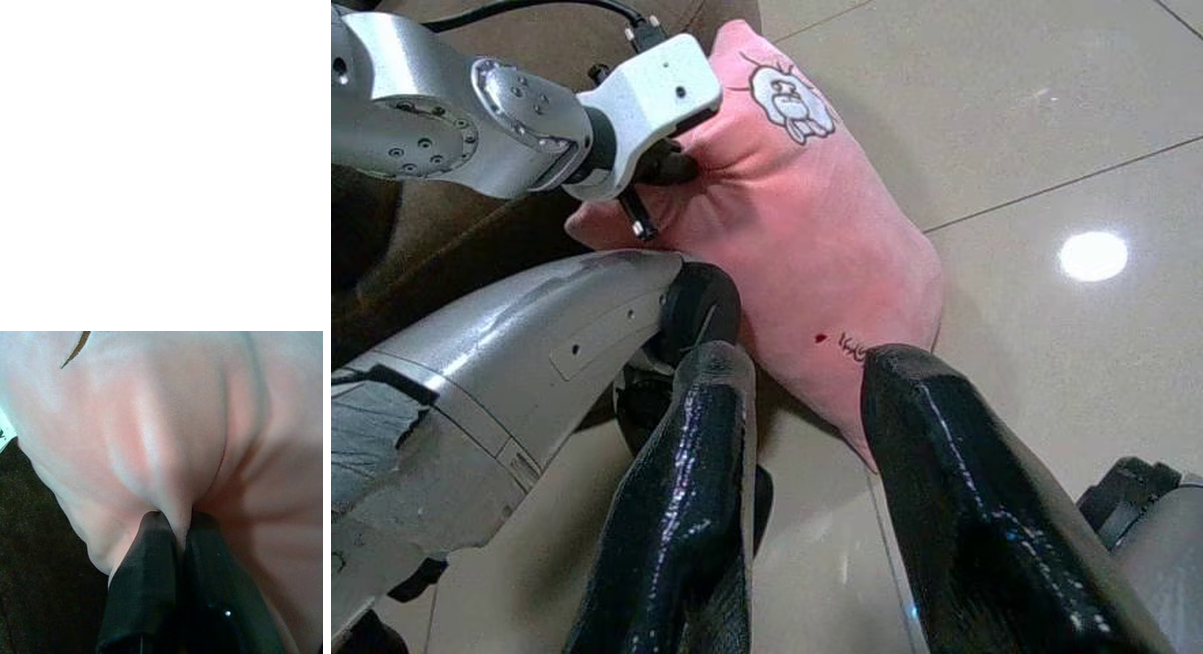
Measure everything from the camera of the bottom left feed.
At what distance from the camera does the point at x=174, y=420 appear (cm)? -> Around 8.0 cm
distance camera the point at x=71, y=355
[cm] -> Around 9.3 cm
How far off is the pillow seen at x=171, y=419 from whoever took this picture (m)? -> Around 0.080 m
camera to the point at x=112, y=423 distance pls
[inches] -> Around 3.4 in
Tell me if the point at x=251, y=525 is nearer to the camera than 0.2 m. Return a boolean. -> True
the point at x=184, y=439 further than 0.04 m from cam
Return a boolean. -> True
